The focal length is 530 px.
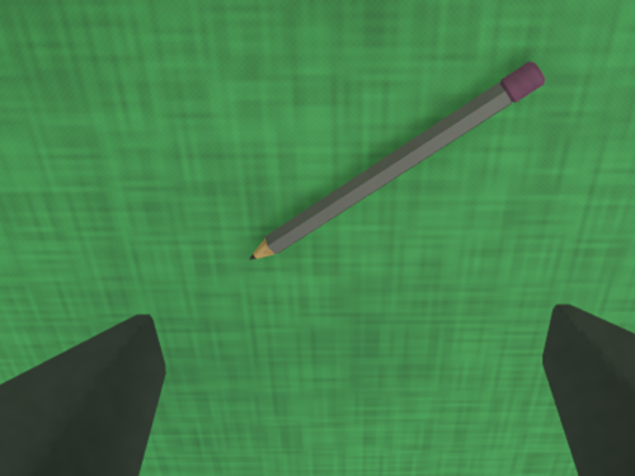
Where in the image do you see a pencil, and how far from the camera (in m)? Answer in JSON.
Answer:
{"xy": [405, 158], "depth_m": 0.152}

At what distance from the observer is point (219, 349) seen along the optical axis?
20.6 cm

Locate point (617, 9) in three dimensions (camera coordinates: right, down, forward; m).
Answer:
(0.080, -0.061, 0.134)

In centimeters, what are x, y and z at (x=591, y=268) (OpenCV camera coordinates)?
(9.5, 1.1, 17.9)

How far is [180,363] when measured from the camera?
21.1 centimetres

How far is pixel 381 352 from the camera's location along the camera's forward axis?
0.668 ft

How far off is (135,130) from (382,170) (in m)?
0.075

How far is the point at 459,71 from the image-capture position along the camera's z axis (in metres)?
0.145

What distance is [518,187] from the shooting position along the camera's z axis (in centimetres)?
16.4

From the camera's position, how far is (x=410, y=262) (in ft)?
0.593

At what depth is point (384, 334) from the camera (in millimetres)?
199

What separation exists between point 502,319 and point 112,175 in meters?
0.142

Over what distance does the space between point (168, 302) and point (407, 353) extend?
0.297 ft

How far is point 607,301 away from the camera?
186 mm
